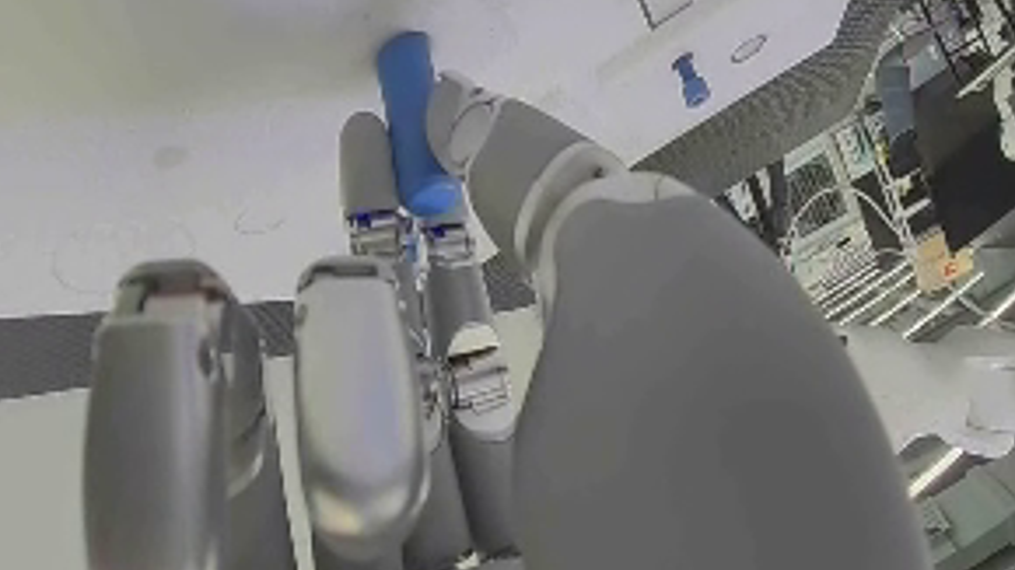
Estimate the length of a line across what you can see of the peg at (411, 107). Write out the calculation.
True size ≈ 4.9 cm
Endpoints: (396, 37), (436, 222)
Size in pixels = √((436 - 396)² + (222 - 37)²) = 189 px
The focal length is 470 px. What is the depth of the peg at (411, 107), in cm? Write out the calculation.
Depth = focal length × true size / size in pixels = 470 × 4.9 / 189 = 12.2 cm
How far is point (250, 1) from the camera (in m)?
0.099
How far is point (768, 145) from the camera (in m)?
0.523
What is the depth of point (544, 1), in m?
0.153
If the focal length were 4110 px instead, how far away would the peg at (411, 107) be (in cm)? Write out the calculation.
Depth = focal length × true size / size in pixels = 4110 × 4.9 / 189 = 106.6 cm
